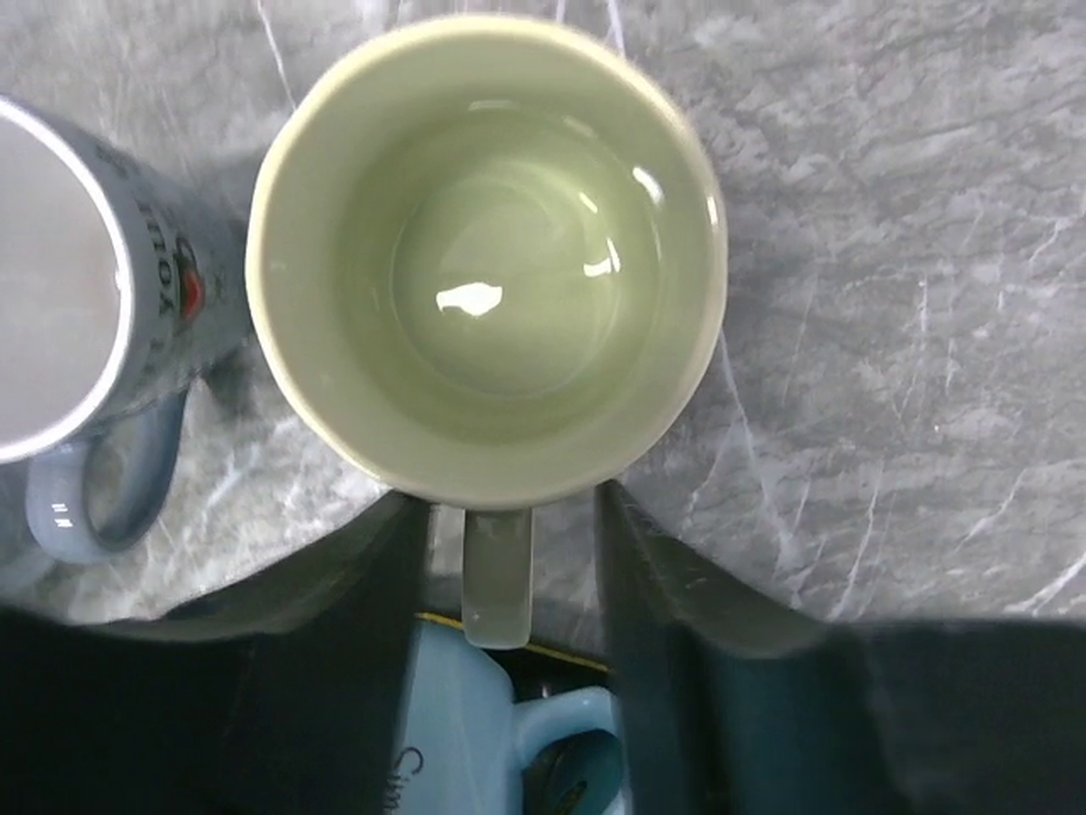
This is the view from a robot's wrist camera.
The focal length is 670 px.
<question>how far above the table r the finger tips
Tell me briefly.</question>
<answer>The tips are 2.6 in up.</answer>
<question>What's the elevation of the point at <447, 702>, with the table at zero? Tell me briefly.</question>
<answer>It's 1.9 in up.</answer>
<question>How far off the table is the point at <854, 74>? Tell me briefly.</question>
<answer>It's 0.0 in up.</answer>
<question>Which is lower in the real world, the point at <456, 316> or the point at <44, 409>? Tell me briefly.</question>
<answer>The point at <456, 316> is lower.</answer>
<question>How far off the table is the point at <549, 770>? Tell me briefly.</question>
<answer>It's 1.4 in up.</answer>
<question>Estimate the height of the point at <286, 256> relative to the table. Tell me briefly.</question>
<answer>Its height is 3.2 in.</answer>
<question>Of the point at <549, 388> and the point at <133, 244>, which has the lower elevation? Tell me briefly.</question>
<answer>It's the point at <549, 388>.</answer>
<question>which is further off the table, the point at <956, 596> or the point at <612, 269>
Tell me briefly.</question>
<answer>The point at <612, 269> is higher.</answer>
